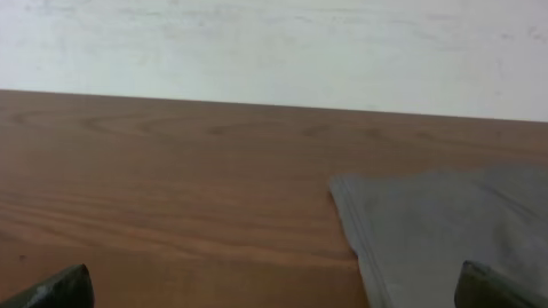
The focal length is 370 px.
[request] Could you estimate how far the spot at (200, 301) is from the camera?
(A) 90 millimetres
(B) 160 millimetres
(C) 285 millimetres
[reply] (C)
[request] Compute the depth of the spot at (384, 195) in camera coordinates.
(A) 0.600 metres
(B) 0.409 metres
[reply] (B)
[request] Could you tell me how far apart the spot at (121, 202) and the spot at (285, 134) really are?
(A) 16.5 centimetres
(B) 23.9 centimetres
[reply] (B)
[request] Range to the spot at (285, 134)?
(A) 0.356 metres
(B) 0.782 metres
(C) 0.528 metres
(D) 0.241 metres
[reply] (C)
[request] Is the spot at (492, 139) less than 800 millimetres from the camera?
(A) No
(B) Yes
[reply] (B)
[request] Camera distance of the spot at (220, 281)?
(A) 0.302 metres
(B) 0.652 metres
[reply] (A)
